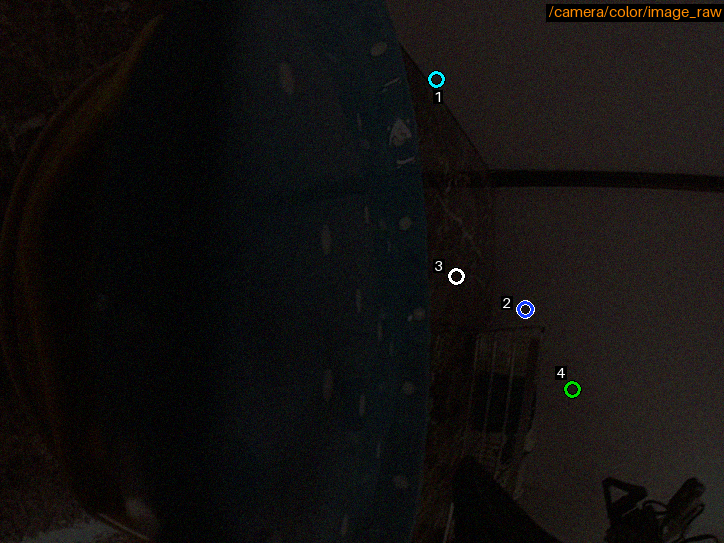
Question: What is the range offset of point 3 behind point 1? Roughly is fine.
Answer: 64 mm.

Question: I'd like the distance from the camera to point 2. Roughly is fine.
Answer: 794 mm.

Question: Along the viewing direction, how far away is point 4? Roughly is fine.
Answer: 729 mm.

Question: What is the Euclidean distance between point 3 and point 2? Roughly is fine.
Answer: 397 mm.

